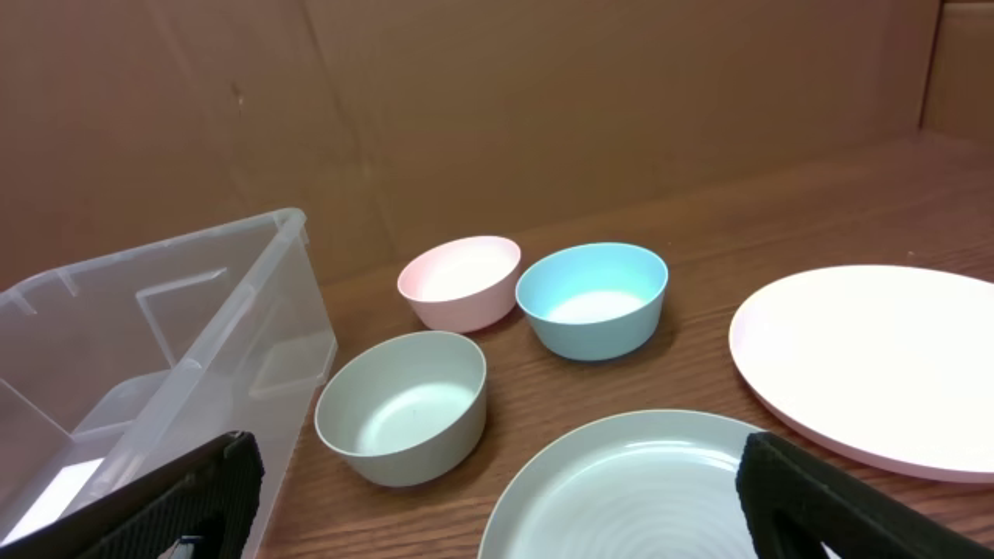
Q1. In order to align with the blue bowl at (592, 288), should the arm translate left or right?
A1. From what I can see, right.

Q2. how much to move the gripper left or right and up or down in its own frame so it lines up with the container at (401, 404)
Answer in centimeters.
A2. The sideways and vertical offset from the gripper's axis to the container at (401, 404) is 7.2 centimeters to the left and 17.9 centimeters down.

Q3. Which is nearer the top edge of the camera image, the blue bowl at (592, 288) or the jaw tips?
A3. The blue bowl at (592, 288) is closer to the top edge than the jaw tips.

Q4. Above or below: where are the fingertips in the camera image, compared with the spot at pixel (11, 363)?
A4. The fingertips appear below the spot at pixel (11, 363) in the camera image.

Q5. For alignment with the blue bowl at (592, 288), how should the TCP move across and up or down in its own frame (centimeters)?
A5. Move 8.8 centimeters to the right and 12.7 centimeters down.

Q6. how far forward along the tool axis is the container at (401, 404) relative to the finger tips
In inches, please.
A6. Something like 9.5 inches.

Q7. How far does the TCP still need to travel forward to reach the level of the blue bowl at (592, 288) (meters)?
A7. Still 0.340 meters.

